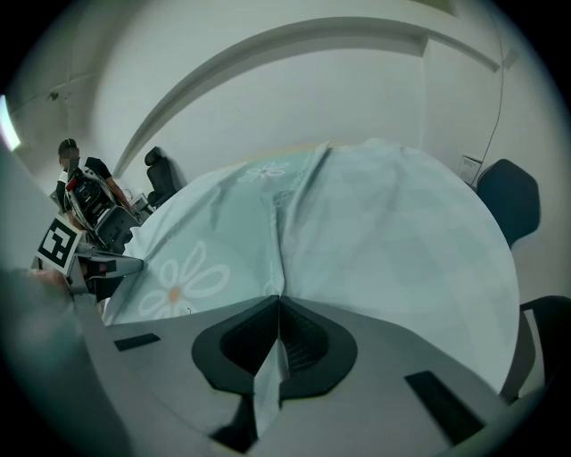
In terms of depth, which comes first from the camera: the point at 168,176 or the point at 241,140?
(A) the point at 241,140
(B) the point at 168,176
(A) the point at 241,140
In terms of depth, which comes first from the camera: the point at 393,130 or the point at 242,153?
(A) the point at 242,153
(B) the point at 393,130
(B) the point at 393,130
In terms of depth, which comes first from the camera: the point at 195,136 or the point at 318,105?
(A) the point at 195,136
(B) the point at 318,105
(B) the point at 318,105
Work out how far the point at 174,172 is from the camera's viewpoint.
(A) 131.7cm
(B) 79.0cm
(A) 131.7cm
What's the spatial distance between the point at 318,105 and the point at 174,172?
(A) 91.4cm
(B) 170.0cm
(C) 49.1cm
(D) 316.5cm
(B) 170.0cm
